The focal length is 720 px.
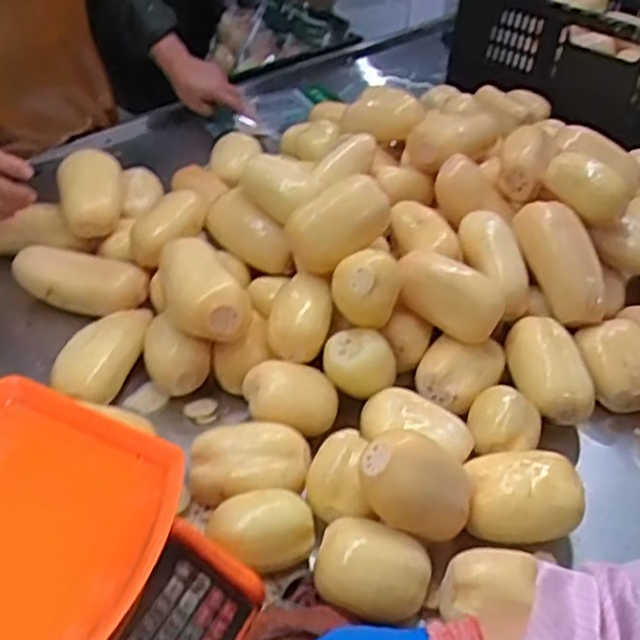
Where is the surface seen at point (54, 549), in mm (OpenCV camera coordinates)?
(-188, 163, 515)

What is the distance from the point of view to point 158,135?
3.773ft

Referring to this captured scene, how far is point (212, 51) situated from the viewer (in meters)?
1.592

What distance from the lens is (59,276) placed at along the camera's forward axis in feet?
2.698

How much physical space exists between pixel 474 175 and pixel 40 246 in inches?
21.02

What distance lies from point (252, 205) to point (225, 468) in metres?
0.323

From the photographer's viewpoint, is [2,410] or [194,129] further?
[194,129]

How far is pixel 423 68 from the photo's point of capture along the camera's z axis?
1424 mm

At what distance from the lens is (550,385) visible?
747 millimetres

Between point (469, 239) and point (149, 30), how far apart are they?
0.643 m

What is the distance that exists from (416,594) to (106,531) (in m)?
0.250

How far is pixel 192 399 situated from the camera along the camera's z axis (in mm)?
799

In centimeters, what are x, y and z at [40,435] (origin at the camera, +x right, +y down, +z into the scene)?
(-22.8, 9.4, 59.3)

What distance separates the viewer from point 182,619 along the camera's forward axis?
1.798 feet

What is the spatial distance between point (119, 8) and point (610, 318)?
830mm

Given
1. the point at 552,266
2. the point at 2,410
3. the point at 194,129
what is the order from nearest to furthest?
the point at 2,410 < the point at 552,266 < the point at 194,129

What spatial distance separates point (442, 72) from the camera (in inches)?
54.22

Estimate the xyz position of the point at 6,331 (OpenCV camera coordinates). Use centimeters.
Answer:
(-37.5, 1.4, 86.8)

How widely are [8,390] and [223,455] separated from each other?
0.194 metres

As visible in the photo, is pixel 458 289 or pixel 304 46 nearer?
pixel 458 289

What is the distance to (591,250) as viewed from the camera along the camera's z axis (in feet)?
2.790

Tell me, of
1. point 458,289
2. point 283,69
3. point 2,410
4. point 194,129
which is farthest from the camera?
point 283,69

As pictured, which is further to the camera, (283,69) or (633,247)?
(283,69)
